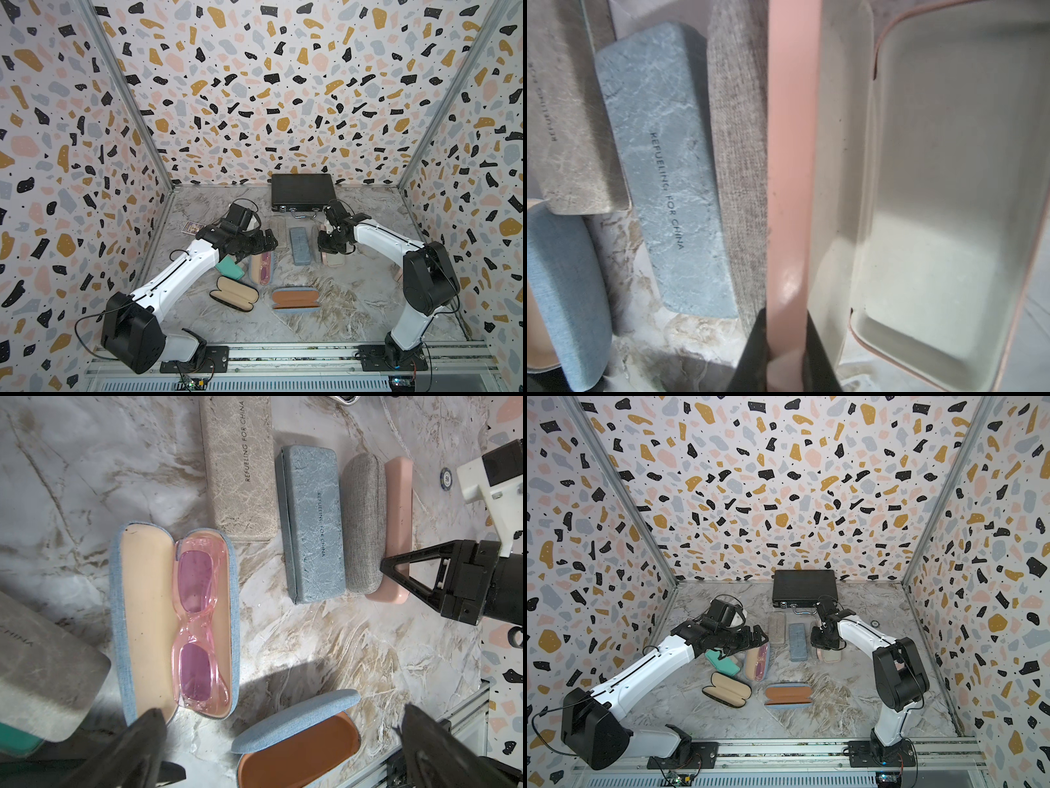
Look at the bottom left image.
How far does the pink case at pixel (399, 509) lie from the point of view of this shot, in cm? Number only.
29.3
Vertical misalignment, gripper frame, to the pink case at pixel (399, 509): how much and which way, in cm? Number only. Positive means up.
3.0
